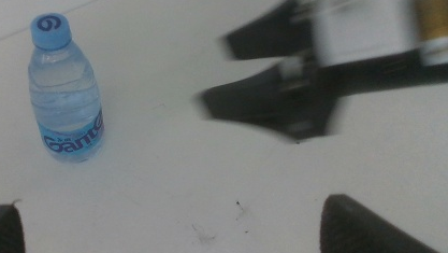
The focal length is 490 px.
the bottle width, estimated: 6.0 centimetres
